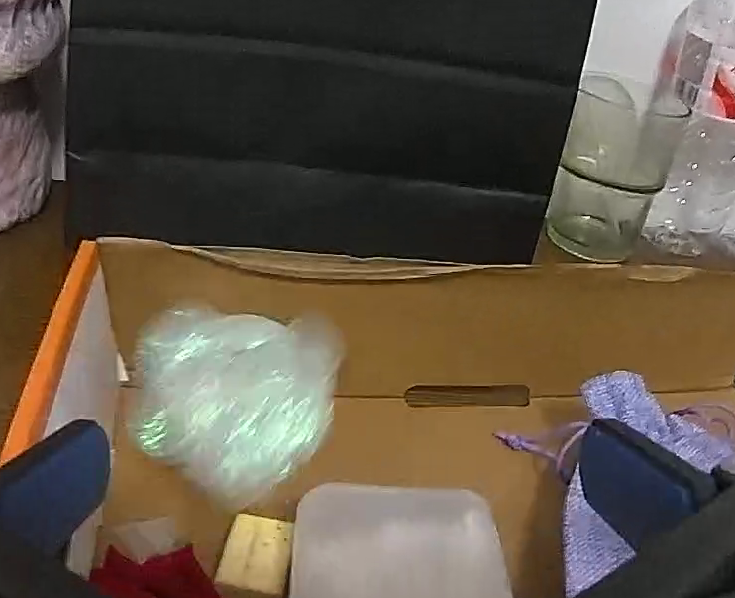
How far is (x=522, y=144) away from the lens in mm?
372

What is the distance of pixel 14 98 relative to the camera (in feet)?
1.219

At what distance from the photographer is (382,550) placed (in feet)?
0.680

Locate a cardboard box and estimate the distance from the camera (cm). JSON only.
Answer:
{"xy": [449, 313], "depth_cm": 30.9}

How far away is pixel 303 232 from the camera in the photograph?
390 millimetres

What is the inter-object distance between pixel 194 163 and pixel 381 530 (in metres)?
0.223

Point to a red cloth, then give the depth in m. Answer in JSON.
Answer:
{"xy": [161, 585], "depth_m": 0.177}

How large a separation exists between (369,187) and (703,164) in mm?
247

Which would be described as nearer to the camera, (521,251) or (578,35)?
(578,35)

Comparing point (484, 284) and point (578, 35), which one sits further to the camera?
point (578, 35)

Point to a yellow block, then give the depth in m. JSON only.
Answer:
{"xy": [258, 555], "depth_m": 0.216}

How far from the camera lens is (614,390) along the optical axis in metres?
0.289

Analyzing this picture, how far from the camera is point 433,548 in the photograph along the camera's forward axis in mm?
211

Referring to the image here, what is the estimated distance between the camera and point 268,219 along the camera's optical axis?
1.263 feet

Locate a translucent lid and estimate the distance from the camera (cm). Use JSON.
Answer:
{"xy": [400, 555], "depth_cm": 20.6}

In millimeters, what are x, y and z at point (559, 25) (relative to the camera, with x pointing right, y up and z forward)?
(95, 132, 337)

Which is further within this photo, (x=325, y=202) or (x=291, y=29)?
(x=325, y=202)

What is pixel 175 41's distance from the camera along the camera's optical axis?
1.087 ft

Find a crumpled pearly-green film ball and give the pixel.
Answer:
(237, 408)

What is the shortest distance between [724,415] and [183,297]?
26.8cm

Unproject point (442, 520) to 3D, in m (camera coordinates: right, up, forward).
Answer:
(0.023, -0.068, 0.221)

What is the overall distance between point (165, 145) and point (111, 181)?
3.5cm
